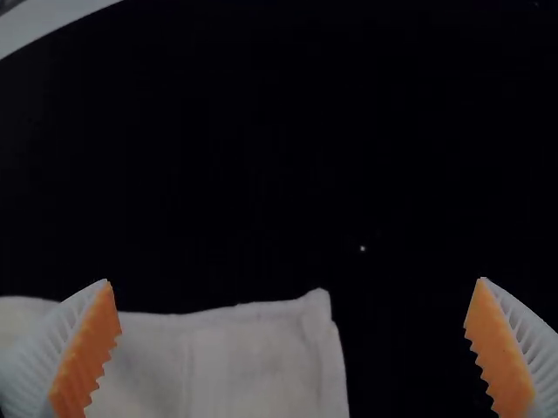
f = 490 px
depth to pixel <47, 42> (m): 0.50
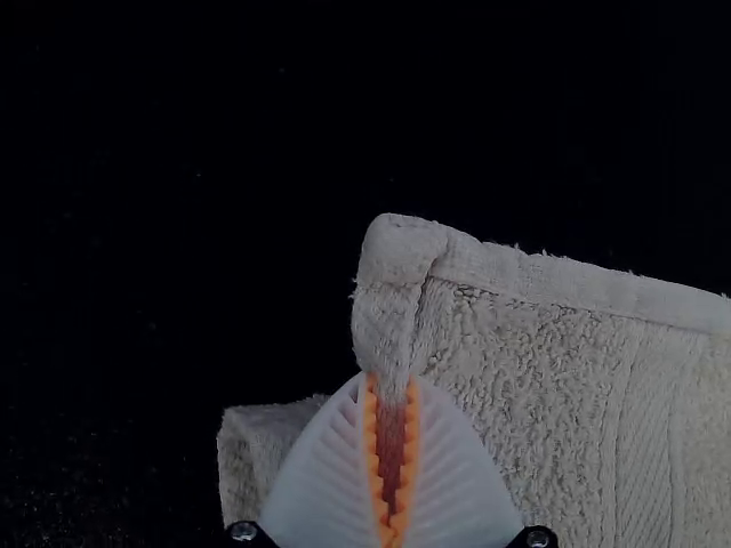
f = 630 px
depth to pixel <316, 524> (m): 0.09
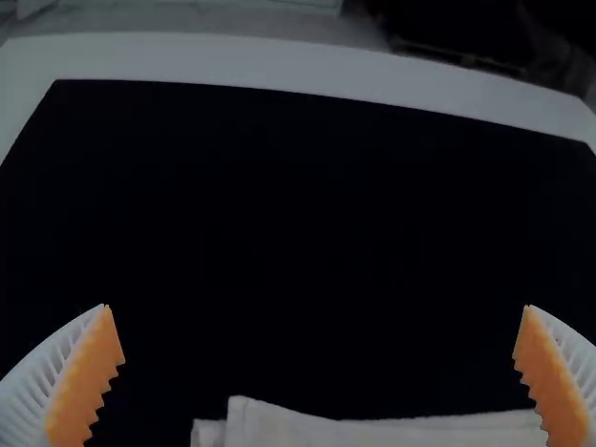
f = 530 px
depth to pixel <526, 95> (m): 1.04
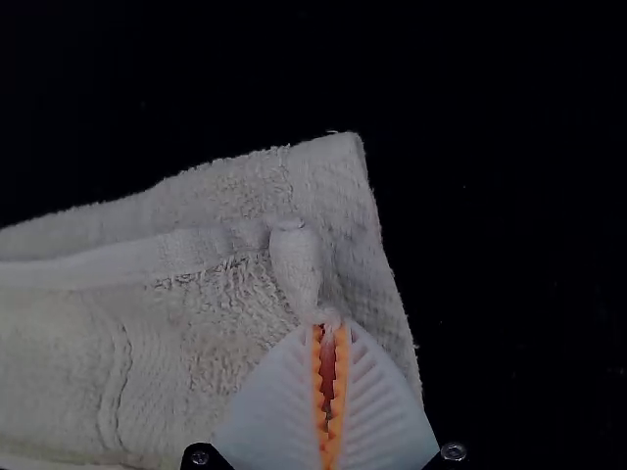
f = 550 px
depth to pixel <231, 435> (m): 0.10
